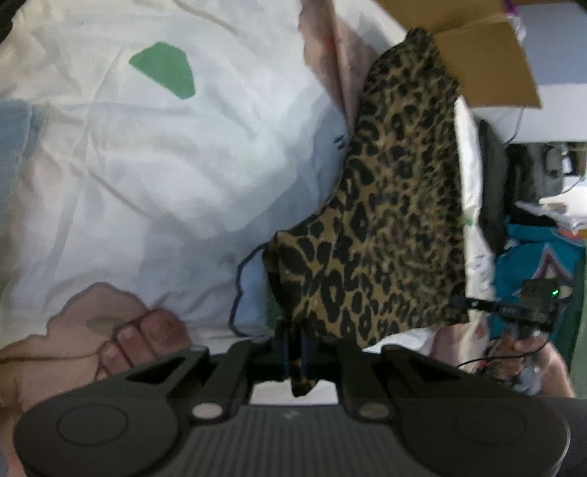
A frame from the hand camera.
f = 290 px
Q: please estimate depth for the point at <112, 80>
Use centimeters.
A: 12.7
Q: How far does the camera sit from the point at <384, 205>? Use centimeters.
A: 26.4
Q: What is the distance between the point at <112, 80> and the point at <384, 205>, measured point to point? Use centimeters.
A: 24.9
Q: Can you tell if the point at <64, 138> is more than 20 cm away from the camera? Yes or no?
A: No.
